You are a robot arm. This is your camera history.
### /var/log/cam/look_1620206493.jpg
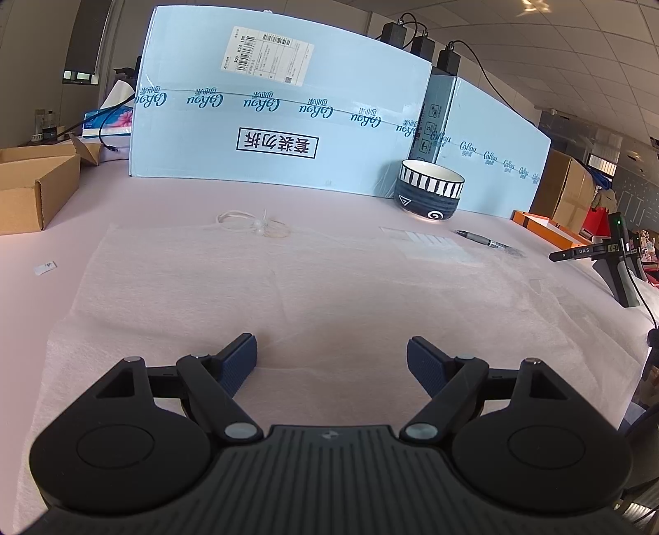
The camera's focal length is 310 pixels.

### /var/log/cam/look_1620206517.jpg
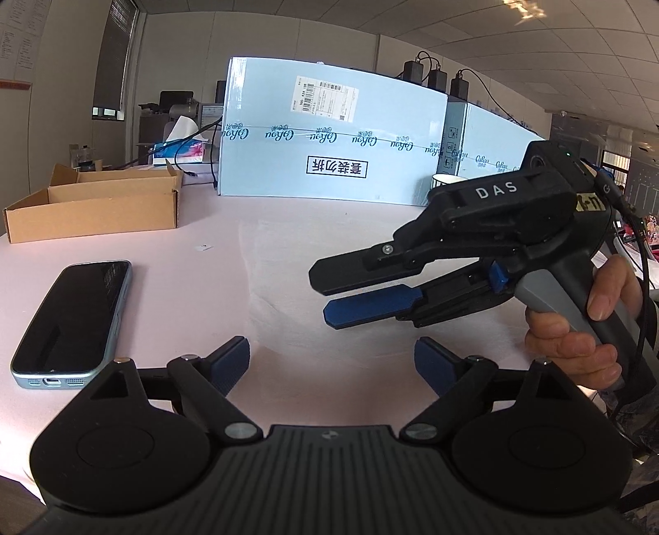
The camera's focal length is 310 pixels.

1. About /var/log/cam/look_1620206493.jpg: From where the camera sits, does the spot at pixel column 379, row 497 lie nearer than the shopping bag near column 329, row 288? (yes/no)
Yes.
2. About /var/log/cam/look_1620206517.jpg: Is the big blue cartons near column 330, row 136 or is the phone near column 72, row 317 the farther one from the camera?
The big blue cartons is farther.
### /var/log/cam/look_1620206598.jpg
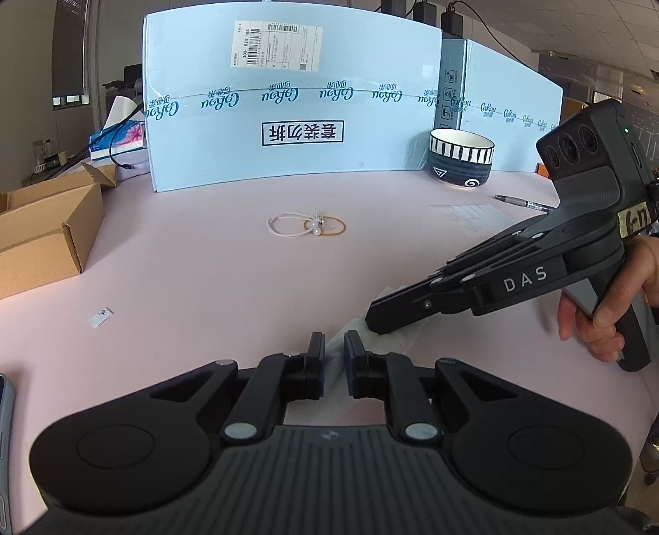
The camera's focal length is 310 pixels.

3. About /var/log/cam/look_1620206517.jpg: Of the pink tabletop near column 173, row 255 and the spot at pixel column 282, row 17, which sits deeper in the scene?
Looks like the spot at pixel column 282, row 17.
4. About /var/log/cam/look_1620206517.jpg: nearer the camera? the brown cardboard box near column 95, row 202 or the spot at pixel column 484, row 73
the brown cardboard box near column 95, row 202
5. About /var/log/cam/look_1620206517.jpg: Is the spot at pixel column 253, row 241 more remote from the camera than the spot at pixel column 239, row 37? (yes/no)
No.
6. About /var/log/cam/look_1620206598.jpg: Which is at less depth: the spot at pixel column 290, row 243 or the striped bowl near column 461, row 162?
The spot at pixel column 290, row 243 sits closer.
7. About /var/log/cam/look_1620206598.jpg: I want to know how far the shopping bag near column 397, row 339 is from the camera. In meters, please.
0.184 meters or so.
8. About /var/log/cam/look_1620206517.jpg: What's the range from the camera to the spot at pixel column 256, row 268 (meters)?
Its depth is about 0.288 meters.
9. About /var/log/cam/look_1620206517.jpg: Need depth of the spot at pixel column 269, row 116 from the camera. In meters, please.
Maybe 0.530 meters.
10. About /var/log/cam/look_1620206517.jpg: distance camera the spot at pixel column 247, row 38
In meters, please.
Looks like 3.211 meters.
